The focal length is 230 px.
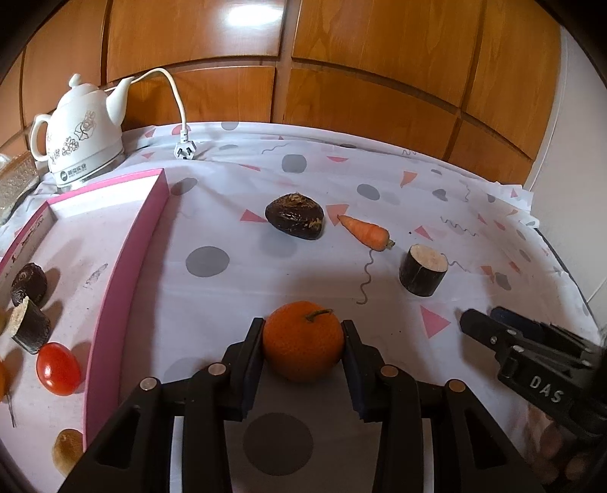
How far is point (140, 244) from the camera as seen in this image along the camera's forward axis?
0.135 meters

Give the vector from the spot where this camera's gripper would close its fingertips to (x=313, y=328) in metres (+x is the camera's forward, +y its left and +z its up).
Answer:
(-0.033, -0.006, 0.007)

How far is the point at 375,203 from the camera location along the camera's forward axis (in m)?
0.262

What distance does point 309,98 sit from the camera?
346 mm

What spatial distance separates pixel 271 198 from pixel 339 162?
0.116 meters

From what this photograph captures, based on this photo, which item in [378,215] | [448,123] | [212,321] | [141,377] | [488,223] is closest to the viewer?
[141,377]

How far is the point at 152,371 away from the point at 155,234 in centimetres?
11.3

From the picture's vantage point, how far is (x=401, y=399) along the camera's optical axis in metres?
0.061

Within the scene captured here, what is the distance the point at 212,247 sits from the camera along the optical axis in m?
0.162

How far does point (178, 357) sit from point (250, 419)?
0.049 metres

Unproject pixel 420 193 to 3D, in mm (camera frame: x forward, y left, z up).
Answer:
(303, -177, 106)

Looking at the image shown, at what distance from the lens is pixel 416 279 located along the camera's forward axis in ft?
0.524

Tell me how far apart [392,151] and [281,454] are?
47.8 centimetres

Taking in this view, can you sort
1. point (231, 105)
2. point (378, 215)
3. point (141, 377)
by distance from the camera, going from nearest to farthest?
point (141, 377) < point (378, 215) < point (231, 105)

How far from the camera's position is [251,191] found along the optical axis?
227 millimetres

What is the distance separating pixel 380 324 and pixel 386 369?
66mm

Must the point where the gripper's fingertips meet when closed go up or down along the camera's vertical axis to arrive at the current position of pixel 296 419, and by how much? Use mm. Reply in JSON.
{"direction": "down", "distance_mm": 37}

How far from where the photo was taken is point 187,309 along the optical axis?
0.123 metres

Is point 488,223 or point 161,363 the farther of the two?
point 488,223

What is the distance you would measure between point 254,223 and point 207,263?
58 mm

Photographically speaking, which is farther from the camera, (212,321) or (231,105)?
(231,105)

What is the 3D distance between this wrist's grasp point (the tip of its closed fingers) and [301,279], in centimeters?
3.6

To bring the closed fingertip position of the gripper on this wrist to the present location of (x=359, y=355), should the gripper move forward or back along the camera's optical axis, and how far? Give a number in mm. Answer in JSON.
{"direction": "back", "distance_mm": 42}

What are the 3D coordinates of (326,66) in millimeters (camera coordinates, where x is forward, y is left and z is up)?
(303, -44, 352)

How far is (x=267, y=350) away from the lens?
9.9cm

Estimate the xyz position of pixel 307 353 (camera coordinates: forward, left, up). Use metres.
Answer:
(0.093, -0.002, -0.037)
